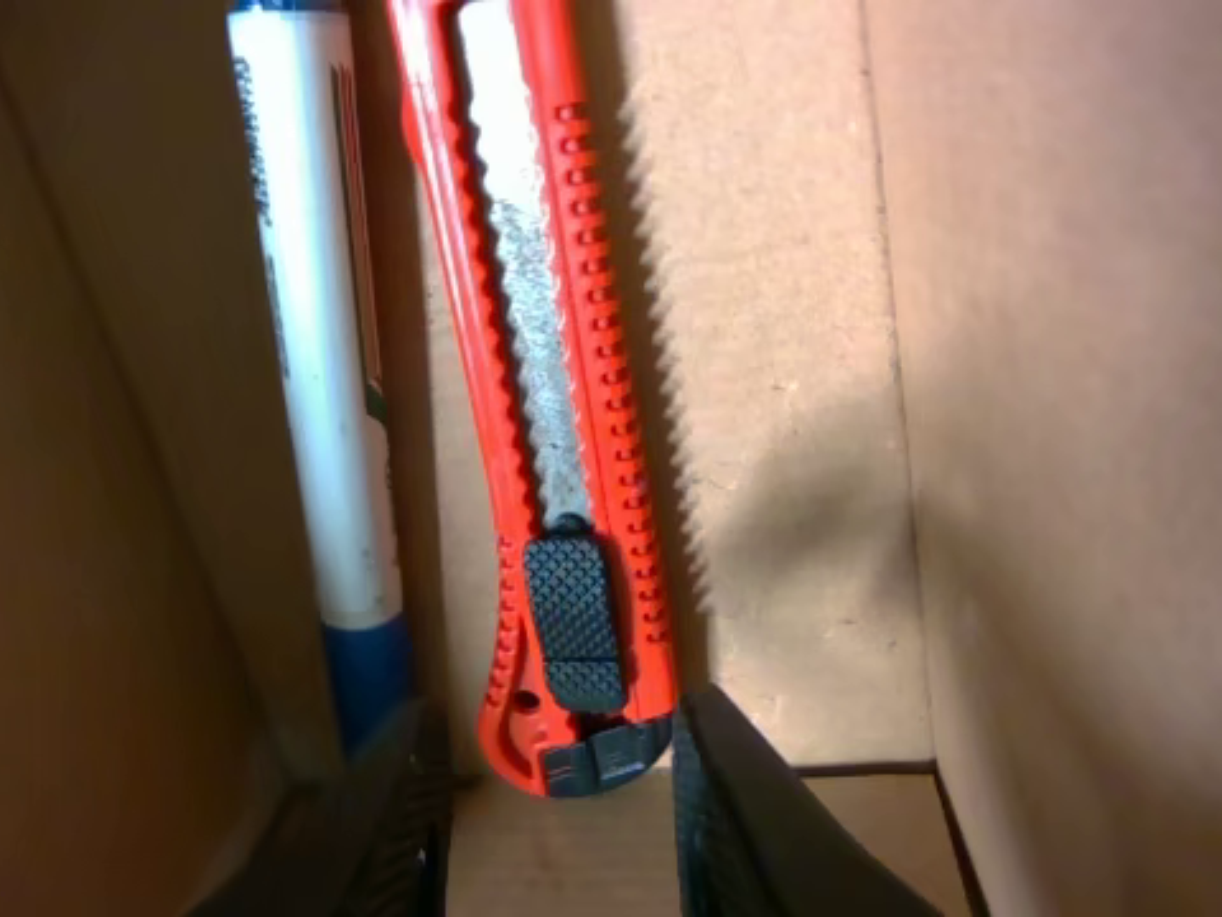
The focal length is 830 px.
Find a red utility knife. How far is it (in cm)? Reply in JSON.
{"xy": [500, 131], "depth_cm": 11.3}
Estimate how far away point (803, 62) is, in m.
0.106
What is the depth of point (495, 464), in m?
0.128
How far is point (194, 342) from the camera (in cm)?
13.9
